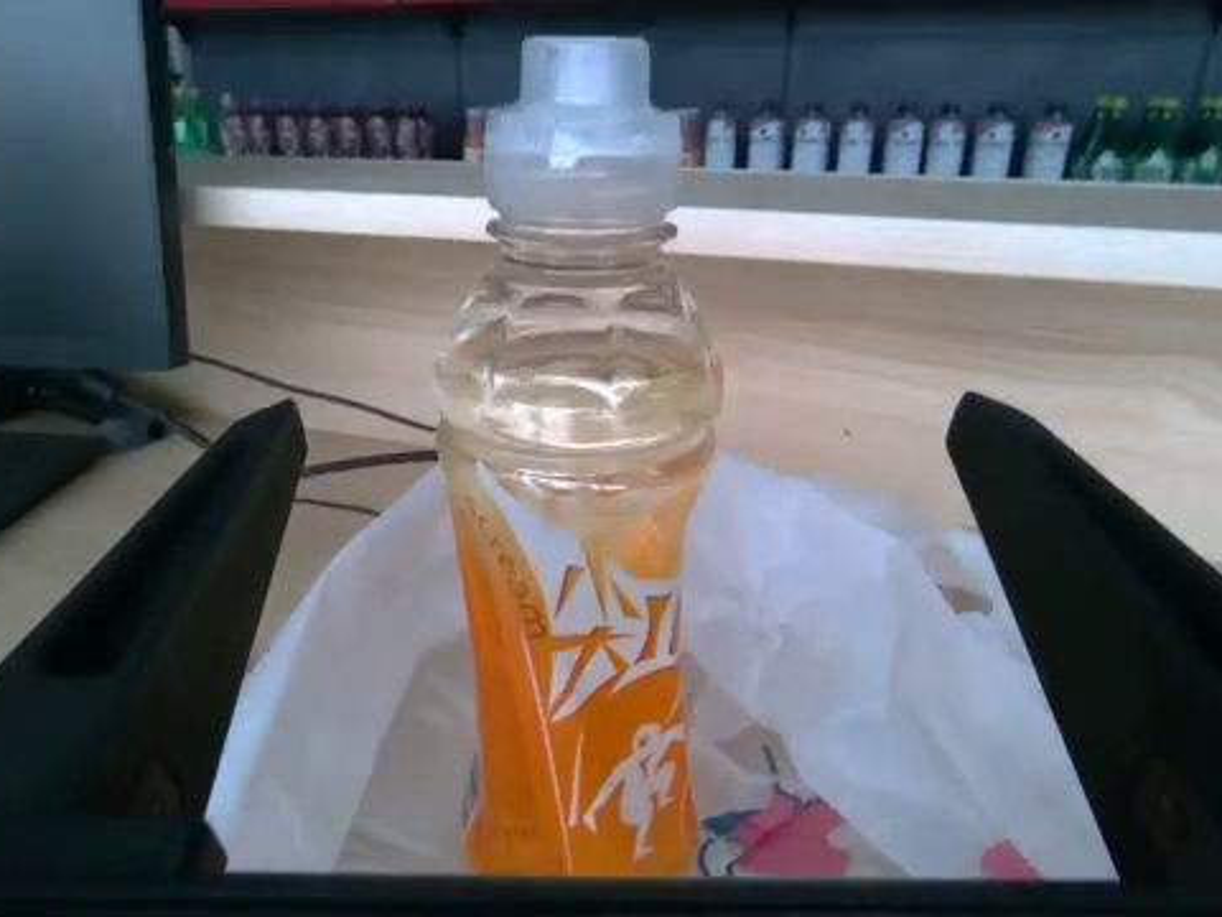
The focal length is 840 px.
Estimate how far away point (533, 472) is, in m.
0.167
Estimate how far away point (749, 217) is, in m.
0.325
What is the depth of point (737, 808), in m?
0.284
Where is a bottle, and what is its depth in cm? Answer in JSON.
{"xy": [579, 370], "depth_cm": 16.5}
